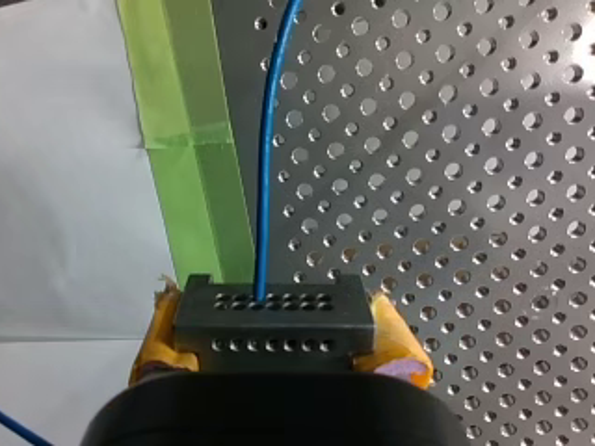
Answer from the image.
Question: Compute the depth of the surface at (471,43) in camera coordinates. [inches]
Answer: Around 11.4 inches

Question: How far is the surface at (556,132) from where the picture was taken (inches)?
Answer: Around 11.8 inches

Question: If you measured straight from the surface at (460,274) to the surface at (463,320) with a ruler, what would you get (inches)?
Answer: Around 1.1 inches

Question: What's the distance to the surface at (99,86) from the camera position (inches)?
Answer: Around 12.2 inches

